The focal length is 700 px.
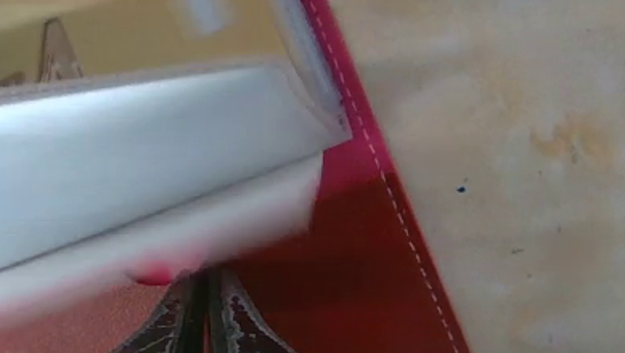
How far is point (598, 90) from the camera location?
5.40 inches

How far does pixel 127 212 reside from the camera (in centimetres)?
12.9

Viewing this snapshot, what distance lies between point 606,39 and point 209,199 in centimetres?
7.9

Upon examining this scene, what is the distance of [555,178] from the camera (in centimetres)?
14.1

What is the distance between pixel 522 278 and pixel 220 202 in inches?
2.48

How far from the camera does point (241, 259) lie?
0.146 m

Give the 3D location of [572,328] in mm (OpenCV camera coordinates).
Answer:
(52, 31, 147)

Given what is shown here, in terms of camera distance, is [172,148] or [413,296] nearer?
[172,148]

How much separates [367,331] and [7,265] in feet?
0.246

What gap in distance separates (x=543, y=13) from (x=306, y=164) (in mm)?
52

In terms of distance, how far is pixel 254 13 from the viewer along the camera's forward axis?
12.7 cm

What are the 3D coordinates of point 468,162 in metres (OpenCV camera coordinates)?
(0.030, -0.003, 0.142)

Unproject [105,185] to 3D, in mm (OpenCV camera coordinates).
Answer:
(-38, 2, 123)

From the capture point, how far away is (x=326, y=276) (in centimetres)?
14.6

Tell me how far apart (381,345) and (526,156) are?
0.048 m

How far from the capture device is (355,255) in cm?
14.5

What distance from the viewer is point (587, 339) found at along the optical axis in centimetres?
14.7

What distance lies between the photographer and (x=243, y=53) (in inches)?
5.00

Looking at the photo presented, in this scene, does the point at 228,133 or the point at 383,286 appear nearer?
the point at 228,133
